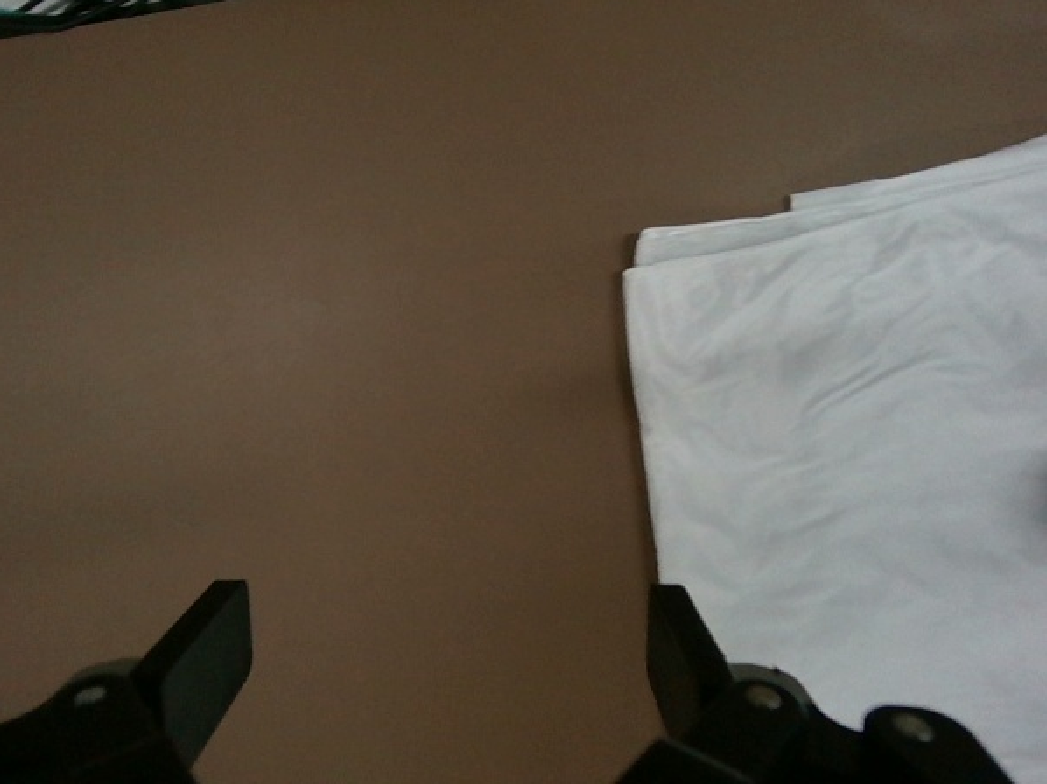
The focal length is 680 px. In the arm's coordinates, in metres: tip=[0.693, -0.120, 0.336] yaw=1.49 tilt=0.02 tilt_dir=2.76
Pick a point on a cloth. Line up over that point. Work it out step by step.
Cloth: pixel (839, 354)
Spot straight below the gripper: (476, 423)
Offset right in the image: about 0.266 m
Offset up in the image: about 0.046 m
Image right, in the arm's axes = (cos(yaw), sin(yaw)) = (cos(1.49), sin(1.49)) = (0.081, 0.997)
Image up, in the arm's axes = (-sin(yaw), cos(yaw)) = (-0.997, 0.081)
Move = offset right * image right + offset up * image up = 0.266 * (0.081, 0.997) + 0.046 * (-0.997, 0.081) = (-0.024, 0.269) m
New position = tip + move = (0.693, -0.120) + (-0.024, 0.269) = (0.669, 0.149) m
Distance to move = sqrt((-0.024)^2 + 0.269^2) = 0.270 m
Lined up to begin with (within 0.02 m)? 0.270 >= 0.02, so no
